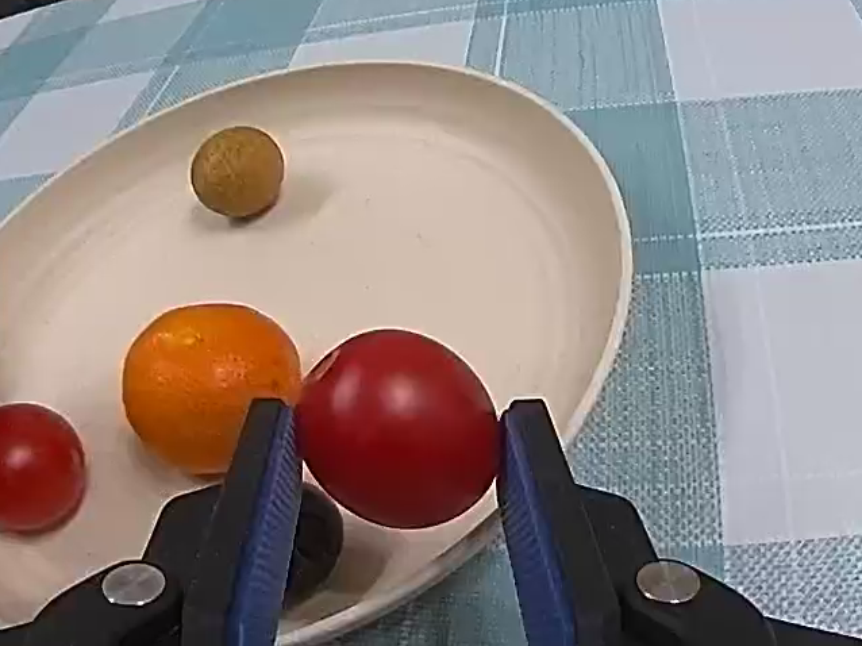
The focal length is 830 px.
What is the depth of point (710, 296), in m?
0.199
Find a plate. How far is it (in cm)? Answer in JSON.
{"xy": [442, 202], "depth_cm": 24.3}
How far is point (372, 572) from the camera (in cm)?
16.0
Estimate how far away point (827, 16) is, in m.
0.281
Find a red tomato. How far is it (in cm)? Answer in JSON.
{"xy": [397, 427], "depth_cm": 11.5}
